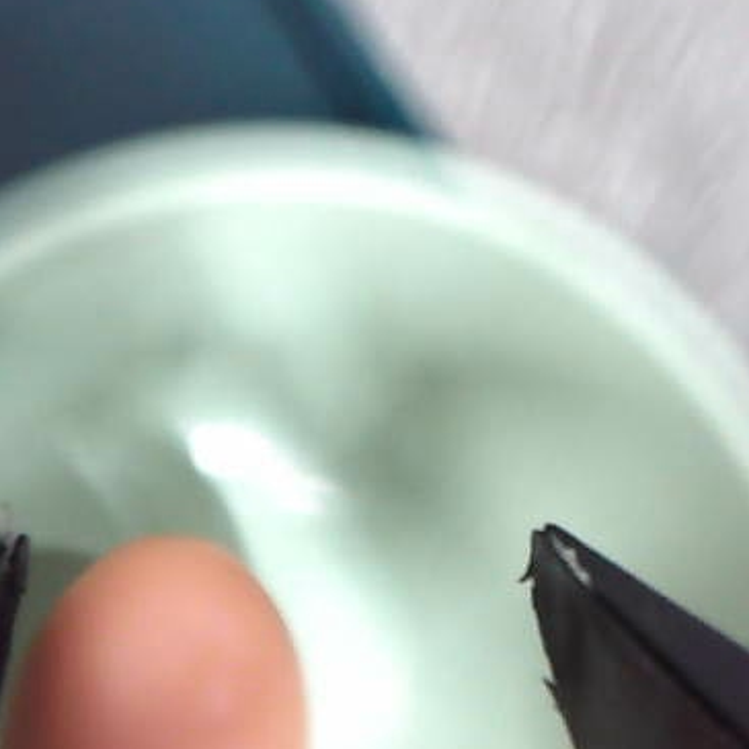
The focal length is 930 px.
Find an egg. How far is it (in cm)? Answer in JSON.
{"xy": [159, 708], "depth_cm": 11.0}
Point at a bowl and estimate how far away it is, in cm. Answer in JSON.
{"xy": [335, 353], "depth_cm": 15.5}
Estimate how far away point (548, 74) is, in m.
0.202
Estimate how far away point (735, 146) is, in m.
0.206
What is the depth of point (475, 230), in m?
0.131
